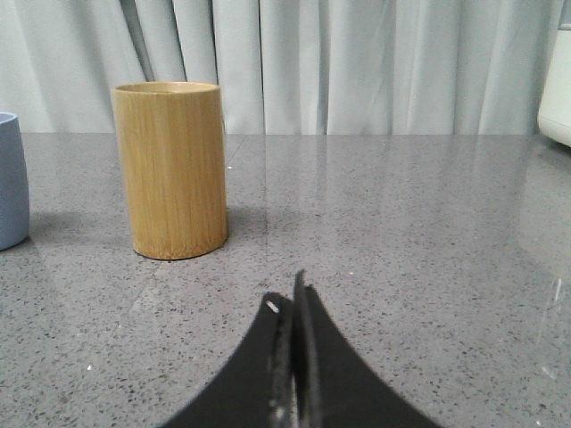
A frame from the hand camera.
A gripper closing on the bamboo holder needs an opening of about 7.6 cm.
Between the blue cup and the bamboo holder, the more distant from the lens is the blue cup.
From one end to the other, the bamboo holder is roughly 14.8 cm.
